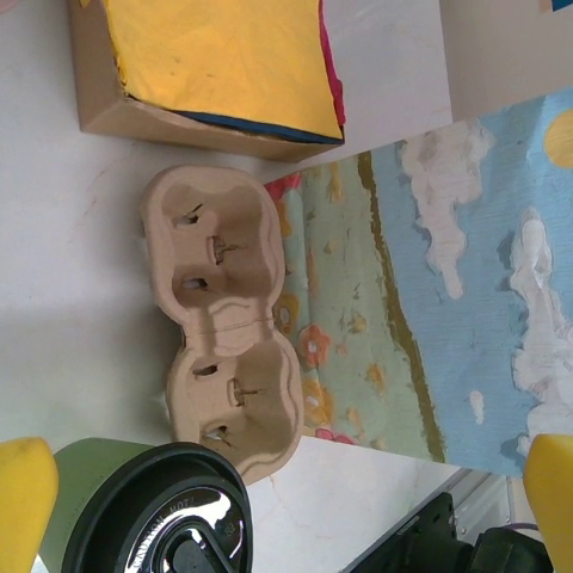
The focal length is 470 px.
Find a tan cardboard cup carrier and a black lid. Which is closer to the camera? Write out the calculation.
Tan cardboard cup carrier: at (210, 217), depth: about 35.2 cm
Black lid: at (173, 507), depth: about 19.1 cm
Compare the depths: 19.1 < 35.2
Answer: black lid
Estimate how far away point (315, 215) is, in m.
0.349
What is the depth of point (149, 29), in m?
0.282
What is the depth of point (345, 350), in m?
0.329
